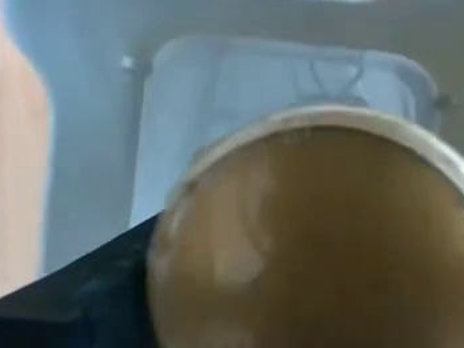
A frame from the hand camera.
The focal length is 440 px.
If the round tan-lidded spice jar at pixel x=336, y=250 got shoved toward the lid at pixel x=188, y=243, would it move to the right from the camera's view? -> No
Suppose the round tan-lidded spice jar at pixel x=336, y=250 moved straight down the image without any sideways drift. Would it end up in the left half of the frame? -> No
